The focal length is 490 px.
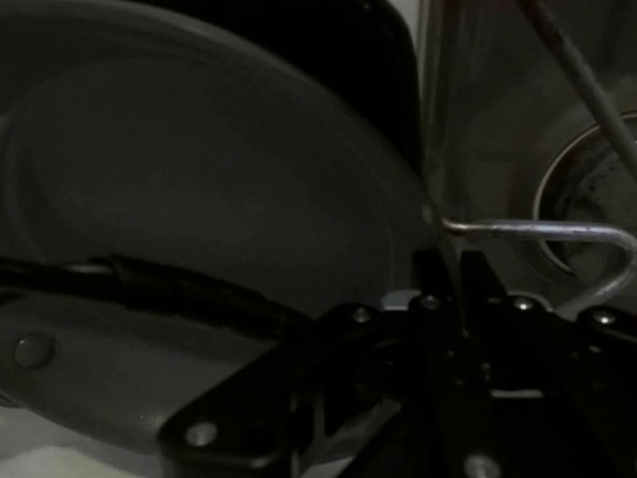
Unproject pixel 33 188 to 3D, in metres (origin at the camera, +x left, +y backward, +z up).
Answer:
(0.112, -0.205, 0.020)

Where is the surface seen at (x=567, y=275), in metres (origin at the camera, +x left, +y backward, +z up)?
(-0.132, -0.247, -0.019)

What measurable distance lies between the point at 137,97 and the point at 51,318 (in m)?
0.108

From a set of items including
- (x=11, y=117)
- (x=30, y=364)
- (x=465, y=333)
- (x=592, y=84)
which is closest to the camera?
(x=465, y=333)

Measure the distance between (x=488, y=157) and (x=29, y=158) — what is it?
0.196 m

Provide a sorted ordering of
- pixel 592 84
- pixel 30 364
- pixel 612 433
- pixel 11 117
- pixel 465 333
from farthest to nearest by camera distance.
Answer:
pixel 30 364, pixel 11 117, pixel 592 84, pixel 465 333, pixel 612 433

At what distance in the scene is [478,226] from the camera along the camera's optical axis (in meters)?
0.192

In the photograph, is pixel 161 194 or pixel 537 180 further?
pixel 537 180

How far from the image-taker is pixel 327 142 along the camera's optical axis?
176 millimetres

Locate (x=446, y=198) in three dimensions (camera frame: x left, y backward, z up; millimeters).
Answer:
(-64, -239, 20)

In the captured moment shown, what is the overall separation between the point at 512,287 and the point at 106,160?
0.687 ft

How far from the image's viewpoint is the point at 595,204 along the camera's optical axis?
8.26 inches

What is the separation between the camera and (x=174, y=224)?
20.7cm

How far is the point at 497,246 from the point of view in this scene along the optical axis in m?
0.251

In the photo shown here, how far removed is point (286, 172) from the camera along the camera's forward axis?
0.615 feet

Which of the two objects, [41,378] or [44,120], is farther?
[41,378]

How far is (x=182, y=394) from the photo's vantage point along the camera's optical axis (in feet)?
0.756

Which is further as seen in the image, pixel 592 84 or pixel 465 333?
pixel 592 84

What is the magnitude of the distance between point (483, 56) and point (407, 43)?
2.05 inches

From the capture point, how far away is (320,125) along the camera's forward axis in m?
0.172

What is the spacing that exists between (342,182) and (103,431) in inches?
6.23

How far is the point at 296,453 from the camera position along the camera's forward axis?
9.2 cm
